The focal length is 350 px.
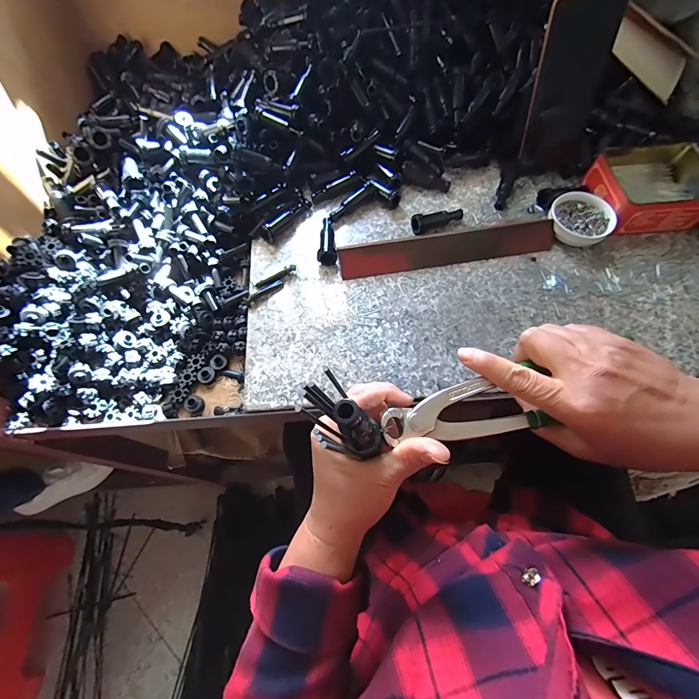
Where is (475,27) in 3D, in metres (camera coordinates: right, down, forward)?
(0.166, -0.423, 0.460)

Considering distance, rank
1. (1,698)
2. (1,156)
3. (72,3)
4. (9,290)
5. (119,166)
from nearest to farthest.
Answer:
1. (9,290)
2. (1,156)
3. (119,166)
4. (72,3)
5. (1,698)

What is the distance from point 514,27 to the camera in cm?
46.2

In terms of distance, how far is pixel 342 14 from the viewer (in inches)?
19.08

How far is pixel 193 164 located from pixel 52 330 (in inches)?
10.03

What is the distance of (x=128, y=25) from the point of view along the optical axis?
0.547 meters

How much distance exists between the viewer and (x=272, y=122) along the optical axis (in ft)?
1.454

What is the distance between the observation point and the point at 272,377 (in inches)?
14.53

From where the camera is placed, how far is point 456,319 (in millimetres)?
396

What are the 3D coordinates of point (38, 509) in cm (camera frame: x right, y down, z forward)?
(-81.6, 41.9, 91.8)

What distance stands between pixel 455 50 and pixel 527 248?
0.289 meters

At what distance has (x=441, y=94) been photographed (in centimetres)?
48.2

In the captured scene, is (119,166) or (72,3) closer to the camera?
(119,166)

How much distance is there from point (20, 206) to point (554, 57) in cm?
67.8

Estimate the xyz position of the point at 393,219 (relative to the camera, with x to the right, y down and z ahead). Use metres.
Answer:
(0.057, -0.172, 0.461)

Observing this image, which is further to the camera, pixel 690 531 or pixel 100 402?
pixel 690 531

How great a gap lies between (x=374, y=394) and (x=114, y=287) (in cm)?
33.4

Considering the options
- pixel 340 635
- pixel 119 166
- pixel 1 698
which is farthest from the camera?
pixel 1 698

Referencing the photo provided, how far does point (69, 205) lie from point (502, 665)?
611mm

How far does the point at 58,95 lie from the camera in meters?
0.484

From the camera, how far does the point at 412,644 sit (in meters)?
0.208

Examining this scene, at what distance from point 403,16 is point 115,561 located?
1409 millimetres

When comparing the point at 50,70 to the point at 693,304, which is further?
the point at 50,70
